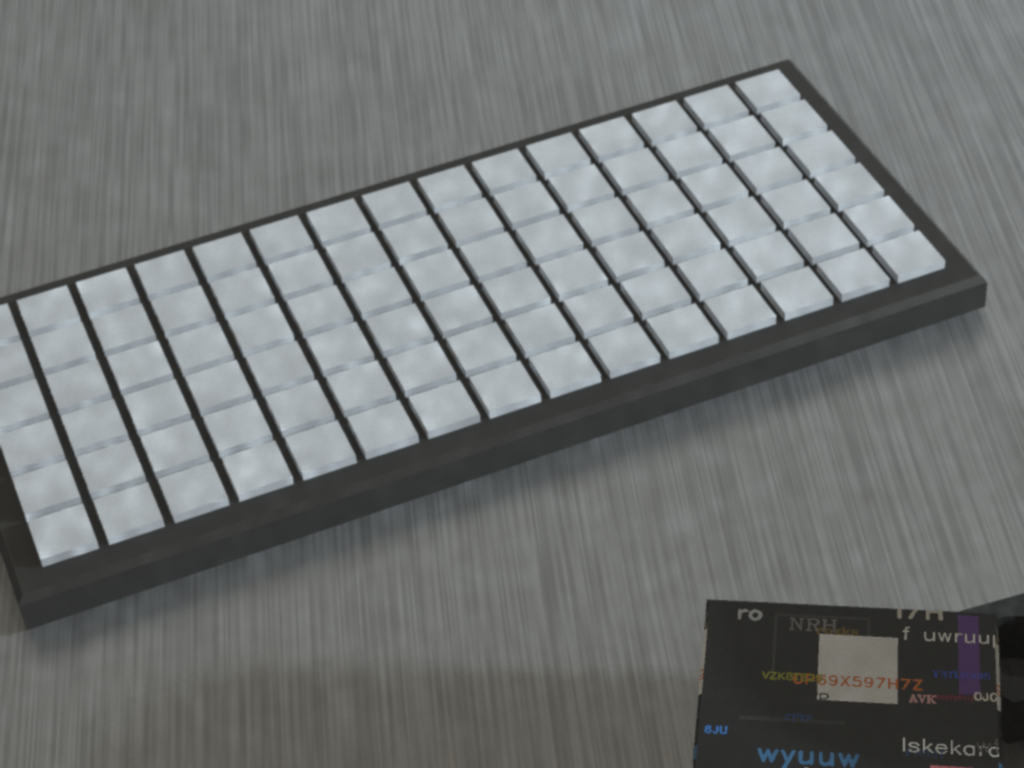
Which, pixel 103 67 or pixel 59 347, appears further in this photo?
pixel 103 67

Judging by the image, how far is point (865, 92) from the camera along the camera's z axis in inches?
31.10

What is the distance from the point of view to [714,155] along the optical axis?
29.24 inches

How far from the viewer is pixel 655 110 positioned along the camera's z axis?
0.762 metres

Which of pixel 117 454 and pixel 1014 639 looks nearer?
pixel 1014 639

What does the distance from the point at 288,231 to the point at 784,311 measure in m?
0.160

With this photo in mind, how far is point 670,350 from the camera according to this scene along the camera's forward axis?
0.677 metres

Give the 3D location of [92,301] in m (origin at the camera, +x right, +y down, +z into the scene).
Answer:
(-0.130, -0.025, 0.711)

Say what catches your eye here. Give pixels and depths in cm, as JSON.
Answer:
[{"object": "keyboard", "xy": [444, 331], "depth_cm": 69.0}]

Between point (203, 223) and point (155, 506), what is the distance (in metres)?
0.147

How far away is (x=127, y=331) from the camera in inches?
27.54

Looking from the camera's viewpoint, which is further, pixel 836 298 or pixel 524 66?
pixel 524 66

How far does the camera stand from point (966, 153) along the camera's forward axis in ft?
2.499

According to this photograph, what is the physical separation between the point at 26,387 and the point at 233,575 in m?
0.093

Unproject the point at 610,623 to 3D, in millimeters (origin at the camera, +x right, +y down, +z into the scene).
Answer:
(27, 65, 624)

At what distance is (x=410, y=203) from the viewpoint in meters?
0.735

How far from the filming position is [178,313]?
704 mm

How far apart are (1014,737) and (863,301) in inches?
6.23
